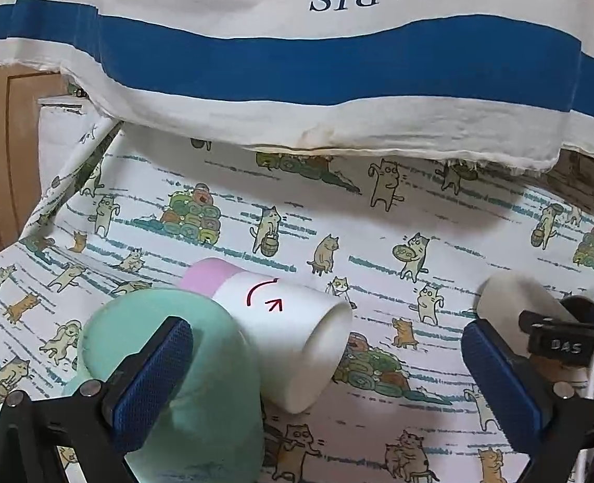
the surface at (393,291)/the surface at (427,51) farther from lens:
The surface at (393,291)
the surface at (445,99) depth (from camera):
18.1 cm
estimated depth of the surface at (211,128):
24.6 cm
